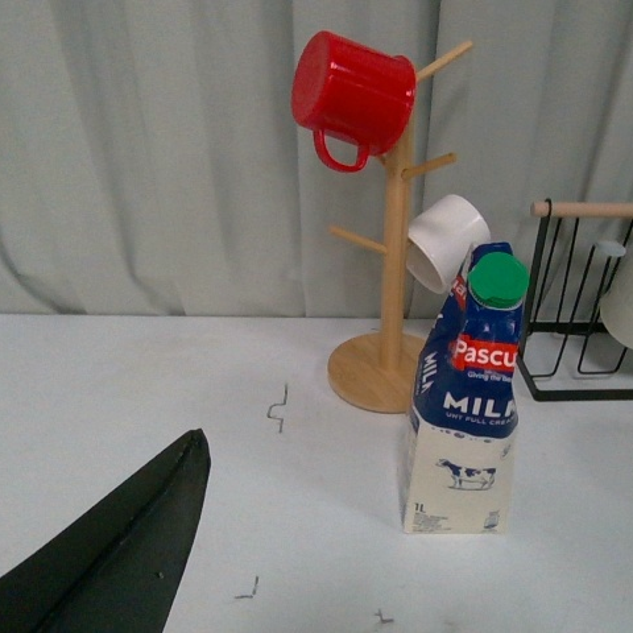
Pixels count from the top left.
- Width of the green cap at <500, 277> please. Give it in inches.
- about 1.2 in
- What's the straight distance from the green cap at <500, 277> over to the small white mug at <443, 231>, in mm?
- about 191 mm
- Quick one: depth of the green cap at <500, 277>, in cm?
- about 28.6 cm
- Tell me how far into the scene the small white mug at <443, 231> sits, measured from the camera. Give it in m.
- about 0.468 m
